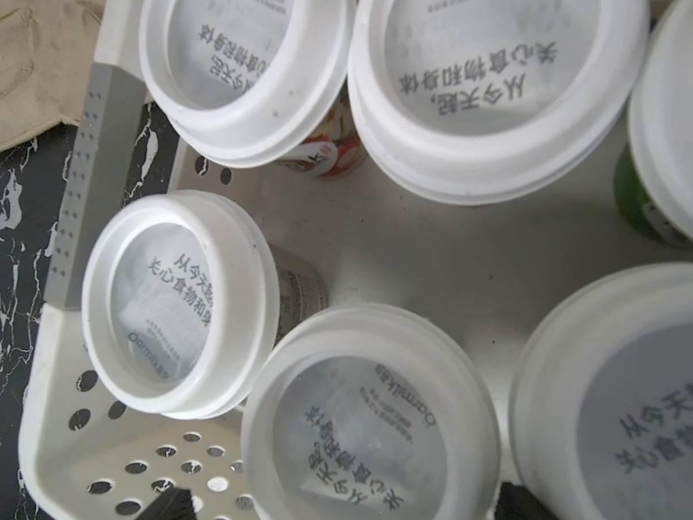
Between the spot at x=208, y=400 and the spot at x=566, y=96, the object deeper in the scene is the spot at x=208, y=400.
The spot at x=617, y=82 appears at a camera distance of 8.6 cm.
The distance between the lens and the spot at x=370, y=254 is 17.8 cm.
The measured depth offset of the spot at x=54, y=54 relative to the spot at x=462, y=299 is 9.5 cm.
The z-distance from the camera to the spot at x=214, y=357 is 10.9 cm.
